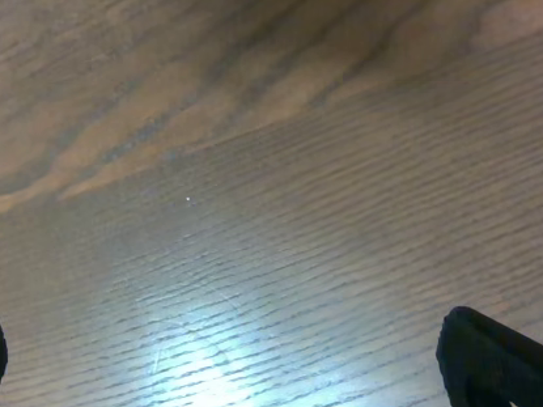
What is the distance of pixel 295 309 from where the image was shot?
22.0cm

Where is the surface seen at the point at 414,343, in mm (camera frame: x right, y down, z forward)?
(68, 67, 218)

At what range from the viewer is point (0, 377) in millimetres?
74

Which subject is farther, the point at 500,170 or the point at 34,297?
the point at 34,297

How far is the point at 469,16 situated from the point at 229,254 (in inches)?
6.24

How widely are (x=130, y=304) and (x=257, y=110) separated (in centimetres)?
12.4

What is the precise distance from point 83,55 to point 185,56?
0.187ft

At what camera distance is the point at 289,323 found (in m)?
0.22

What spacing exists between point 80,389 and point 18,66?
0.611 ft

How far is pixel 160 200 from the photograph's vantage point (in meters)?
0.22

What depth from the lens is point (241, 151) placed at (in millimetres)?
214

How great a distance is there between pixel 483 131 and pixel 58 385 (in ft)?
0.85

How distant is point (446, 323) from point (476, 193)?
137mm

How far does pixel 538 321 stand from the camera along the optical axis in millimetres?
214

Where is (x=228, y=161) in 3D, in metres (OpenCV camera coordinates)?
(-0.023, -0.021, 0.215)

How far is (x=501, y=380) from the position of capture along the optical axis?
0.07m

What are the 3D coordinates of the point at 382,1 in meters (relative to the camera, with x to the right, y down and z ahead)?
(0.051, -0.095, 0.204)

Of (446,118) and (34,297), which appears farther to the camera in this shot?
(34,297)

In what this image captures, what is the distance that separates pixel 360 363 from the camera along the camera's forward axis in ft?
0.72

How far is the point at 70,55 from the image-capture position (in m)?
0.21
